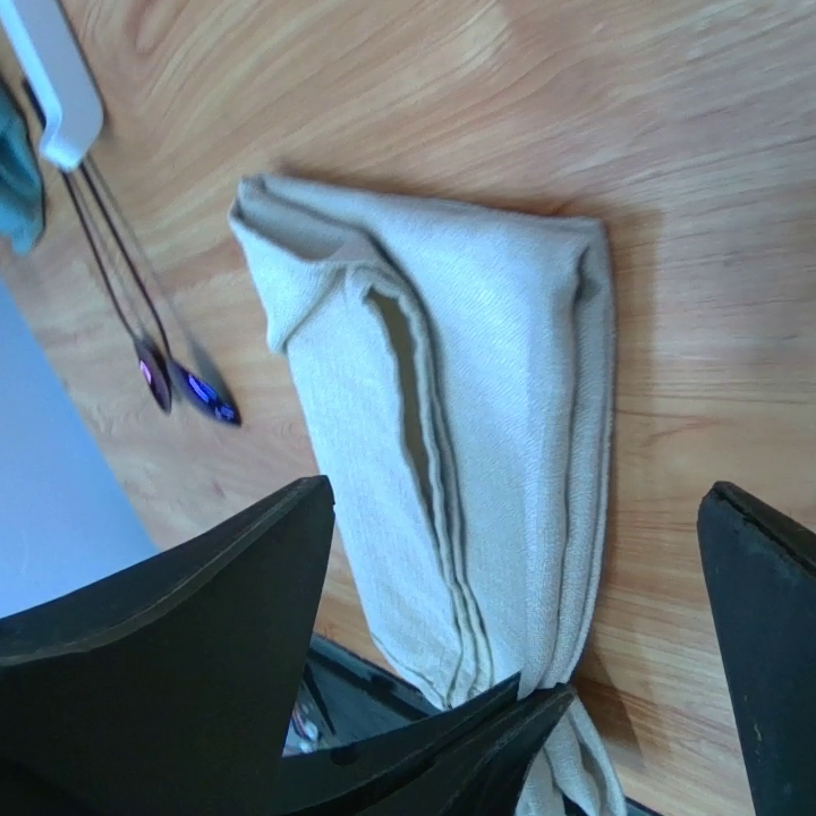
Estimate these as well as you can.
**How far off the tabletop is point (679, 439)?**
Point (679, 439) is 0.0 in above the tabletop.

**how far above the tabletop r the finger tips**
To bring its tips level with the tabletop, the hand must descend 2.4 in.

